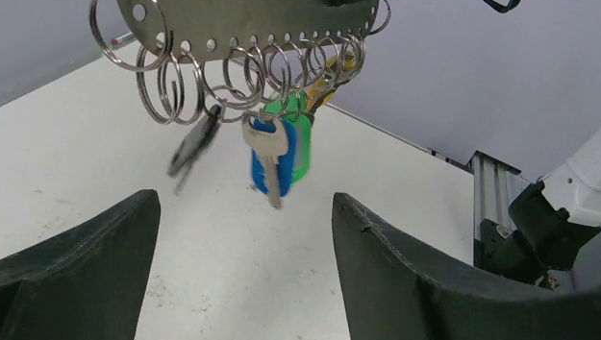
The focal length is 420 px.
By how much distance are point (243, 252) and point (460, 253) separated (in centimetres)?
33.3

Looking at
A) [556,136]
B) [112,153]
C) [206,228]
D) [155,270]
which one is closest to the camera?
[155,270]

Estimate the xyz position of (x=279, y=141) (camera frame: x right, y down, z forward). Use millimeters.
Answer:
(-9, -12, 178)

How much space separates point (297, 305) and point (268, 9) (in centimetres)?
40.3

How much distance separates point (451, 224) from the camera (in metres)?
0.691

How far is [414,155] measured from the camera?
0.812m

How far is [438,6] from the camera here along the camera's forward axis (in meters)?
0.741

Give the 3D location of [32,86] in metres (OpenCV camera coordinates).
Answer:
(-0.416, -0.129, 0.599)

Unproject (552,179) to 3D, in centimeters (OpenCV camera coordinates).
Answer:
(30.7, 1.0, 54.2)

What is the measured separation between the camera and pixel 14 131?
52.5 centimetres

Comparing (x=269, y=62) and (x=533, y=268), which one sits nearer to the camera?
(x=269, y=62)

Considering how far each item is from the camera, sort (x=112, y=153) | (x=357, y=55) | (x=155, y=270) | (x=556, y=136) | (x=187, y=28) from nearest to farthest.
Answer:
1. (x=187, y=28)
2. (x=357, y=55)
3. (x=155, y=270)
4. (x=112, y=153)
5. (x=556, y=136)

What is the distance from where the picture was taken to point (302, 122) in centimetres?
18.2

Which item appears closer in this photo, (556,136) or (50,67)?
(50,67)

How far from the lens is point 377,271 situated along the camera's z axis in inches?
3.69

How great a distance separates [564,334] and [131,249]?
0.339 feet

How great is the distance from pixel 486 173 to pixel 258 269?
543mm

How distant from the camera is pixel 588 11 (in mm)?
683

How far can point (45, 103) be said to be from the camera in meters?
0.583

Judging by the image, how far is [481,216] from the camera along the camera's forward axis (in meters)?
0.731

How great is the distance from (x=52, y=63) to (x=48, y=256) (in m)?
0.685

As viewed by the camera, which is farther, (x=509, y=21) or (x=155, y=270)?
(x=509, y=21)

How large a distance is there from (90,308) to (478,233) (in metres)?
0.690
